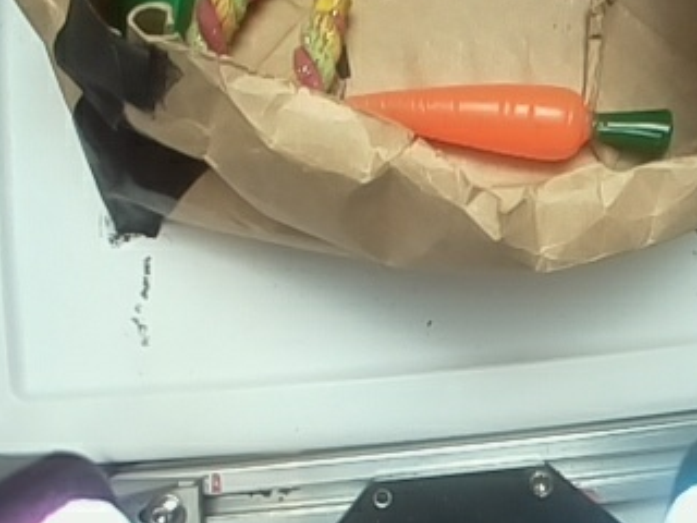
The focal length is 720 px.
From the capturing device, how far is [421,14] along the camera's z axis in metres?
0.29

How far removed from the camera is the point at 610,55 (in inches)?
11.22

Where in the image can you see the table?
(371, 343)

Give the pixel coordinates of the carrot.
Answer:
(506, 123)

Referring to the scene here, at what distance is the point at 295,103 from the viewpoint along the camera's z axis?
194 millimetres

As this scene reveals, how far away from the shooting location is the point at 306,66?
0.28m

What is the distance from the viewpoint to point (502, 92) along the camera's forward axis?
0.898 ft
